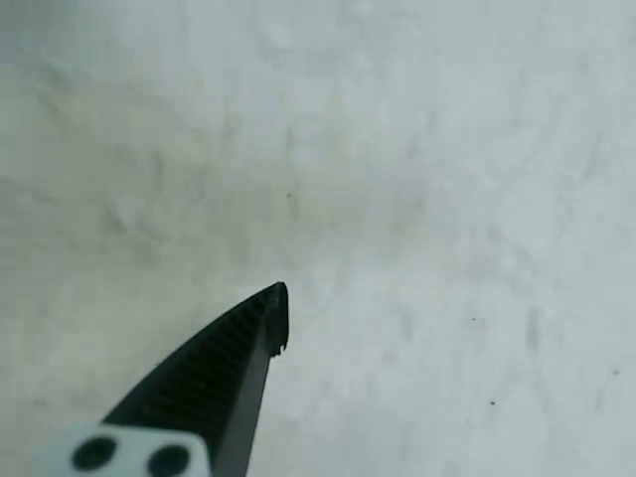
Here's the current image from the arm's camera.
[request] What depth does the camera see the spot at pixel x=120, y=18 at?
[reply] approximately 0.158 metres
[request] what is distance of the spot at pixel x=494, y=353 to the camera
[reply] approximately 0.169 metres
[request] camera to the spot at pixel x=465, y=50 distance pls
[reply] approximately 0.166 metres
[request] Guess how far the spot at pixel x=605, y=354 is from the lens.
[reply] approximately 0.172 metres
[request] How long would a straight line from the spot at pixel x=494, y=353 to the spot at pixel x=120, y=18 be?
[reply] approximately 0.181 metres
[request] Checking: how far is the spot at pixel x=141, y=217 from my camera right now?
[reply] approximately 0.160 metres
[request] Depth to the spot at pixel x=525, y=76, please.
[reply] approximately 0.168 metres
